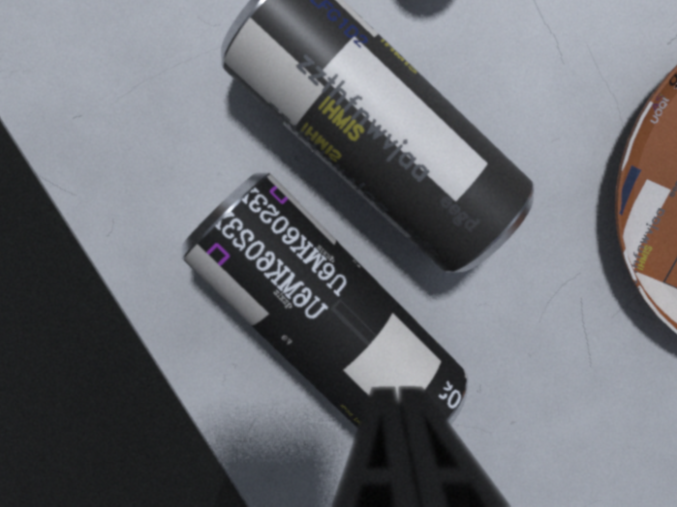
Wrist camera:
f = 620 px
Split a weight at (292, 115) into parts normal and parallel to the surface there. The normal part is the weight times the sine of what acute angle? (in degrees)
40
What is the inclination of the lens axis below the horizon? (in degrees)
77
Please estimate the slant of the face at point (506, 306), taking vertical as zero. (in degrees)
90
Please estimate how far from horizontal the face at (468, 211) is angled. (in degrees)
2
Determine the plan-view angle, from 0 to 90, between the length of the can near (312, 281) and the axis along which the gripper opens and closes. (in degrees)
46
